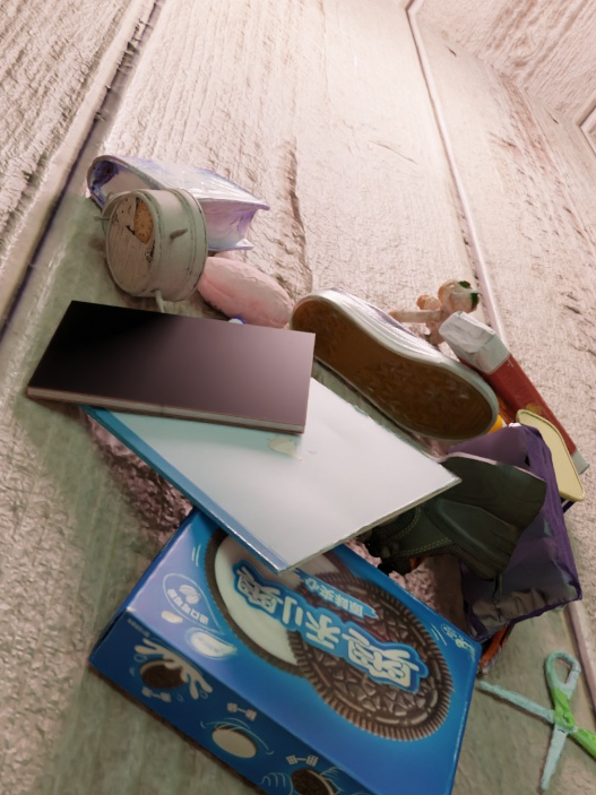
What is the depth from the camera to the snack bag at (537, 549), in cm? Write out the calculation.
Edge pixels: (486, 434), (526, 619)
Physical span across the view ≈ 16.3 cm
Span in the image = √((526 - 486)² + (619 - 434)²) = 189 px
Focal length ≈ 1040 px
Depth = focal length · physical span / span in the image = 1040 · 16.3 / 189 = 89.7 cm
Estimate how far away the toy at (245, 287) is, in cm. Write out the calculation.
Edge pixels: (200, 276), (293, 310)
Physical span across the view ≈ 9.8 cm
Span in the image = √((293 - 200)² + (310 - 276)²) = 99 px
Depth = focal length · physical span / span in the image = 1040 · 9.8 / 99 = 102.9 cm
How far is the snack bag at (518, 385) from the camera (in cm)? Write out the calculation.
Edge pixels: (454, 314), (581, 472)
Physical span across the view ≈ 21.4 cm
Span in the image = √((581 - 454)² + (472 - 314)²) = 203 px
Depth = focal length · physical span / span in the image = 1040 · 21.4 / 203 = 109.6 cm
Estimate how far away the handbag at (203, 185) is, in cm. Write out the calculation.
Edge pixels: (90, 165), (249, 228)
Physical span across the view ≈ 17.7 cm
Span in the image = √((249 - 90)² + (228 - 165)²) = 171 px
Depth = focal length · physical span / span in the image = 1040 · 17.7 / 171 = 107.6 cm
